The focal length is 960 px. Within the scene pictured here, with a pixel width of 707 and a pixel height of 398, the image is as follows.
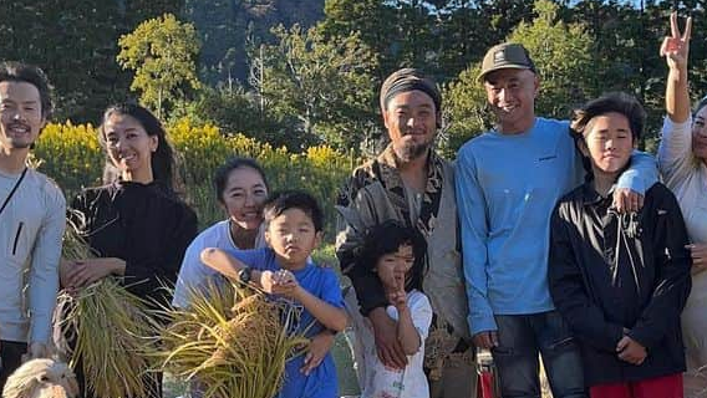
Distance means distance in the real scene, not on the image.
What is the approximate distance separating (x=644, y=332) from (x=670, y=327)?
0.11 m

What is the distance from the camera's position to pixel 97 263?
364 cm

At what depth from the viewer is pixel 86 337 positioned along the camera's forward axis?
3.47 metres

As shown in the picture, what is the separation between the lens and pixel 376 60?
36.0 m

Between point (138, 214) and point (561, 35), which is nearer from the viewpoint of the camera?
point (138, 214)

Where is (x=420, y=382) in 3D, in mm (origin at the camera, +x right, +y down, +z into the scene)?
(248, 679, 3521)

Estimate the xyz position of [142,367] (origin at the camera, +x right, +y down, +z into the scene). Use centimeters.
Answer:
(-75, 60, 348)

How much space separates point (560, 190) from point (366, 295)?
0.85 metres

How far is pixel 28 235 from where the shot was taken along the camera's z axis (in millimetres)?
3455

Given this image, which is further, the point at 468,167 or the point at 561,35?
the point at 561,35

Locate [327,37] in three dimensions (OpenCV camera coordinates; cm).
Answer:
(-95, -623, 3723)

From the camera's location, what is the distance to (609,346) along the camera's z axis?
332 cm

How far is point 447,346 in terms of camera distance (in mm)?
3626

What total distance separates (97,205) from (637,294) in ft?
6.82

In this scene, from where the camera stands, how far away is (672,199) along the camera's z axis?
3376mm

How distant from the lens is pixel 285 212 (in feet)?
11.2

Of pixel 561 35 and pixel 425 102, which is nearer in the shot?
pixel 425 102

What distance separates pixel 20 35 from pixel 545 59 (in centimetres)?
2079

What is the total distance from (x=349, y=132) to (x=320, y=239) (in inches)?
1062

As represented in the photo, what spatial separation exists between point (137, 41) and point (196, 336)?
26165mm

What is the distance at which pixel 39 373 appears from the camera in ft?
10.7
